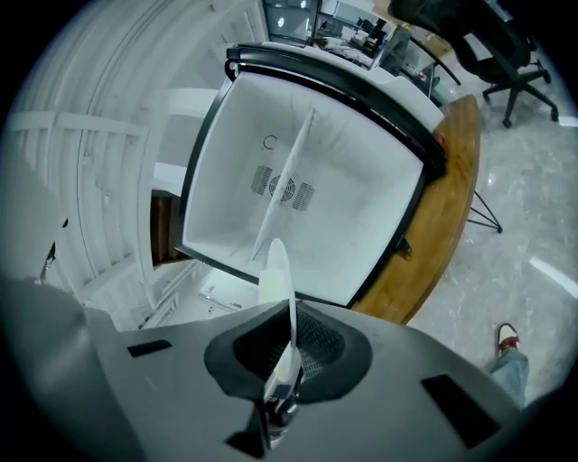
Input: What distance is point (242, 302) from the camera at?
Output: Roughly 3.767 metres.
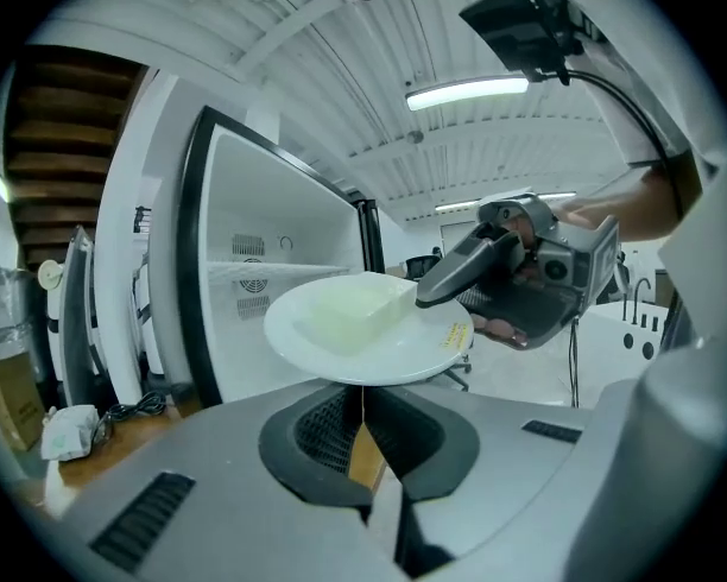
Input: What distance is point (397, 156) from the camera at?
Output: Roughly 2.600 metres.
